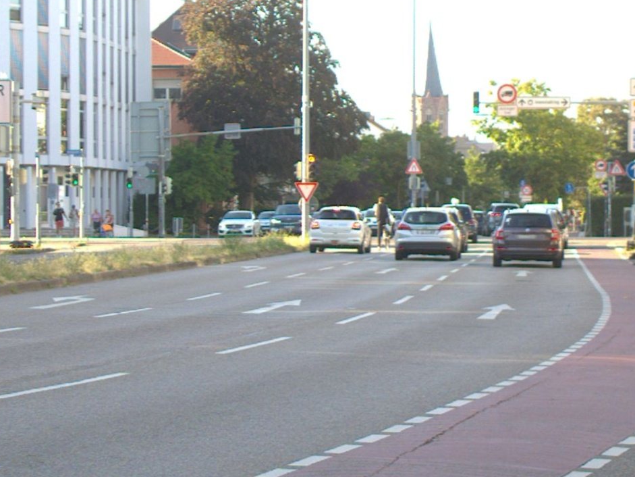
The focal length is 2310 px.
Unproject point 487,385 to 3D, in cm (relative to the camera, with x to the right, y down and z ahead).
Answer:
(141, 121, 1932)

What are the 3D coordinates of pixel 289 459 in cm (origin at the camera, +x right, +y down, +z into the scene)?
(-17, 127, 1348)

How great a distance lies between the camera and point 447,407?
17.2 meters

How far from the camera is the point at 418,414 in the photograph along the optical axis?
54.4 ft

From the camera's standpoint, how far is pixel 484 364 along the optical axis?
22.1 meters

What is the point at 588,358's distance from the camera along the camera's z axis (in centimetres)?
2323

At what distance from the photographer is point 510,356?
23166 mm

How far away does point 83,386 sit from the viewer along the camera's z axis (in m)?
18.4

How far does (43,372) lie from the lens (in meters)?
19.8

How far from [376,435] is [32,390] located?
376 centimetres

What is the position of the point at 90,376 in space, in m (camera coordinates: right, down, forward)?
(-1.91, 1.15, 19.37)

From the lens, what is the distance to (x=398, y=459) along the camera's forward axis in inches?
533

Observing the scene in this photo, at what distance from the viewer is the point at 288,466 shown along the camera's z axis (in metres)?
13.1
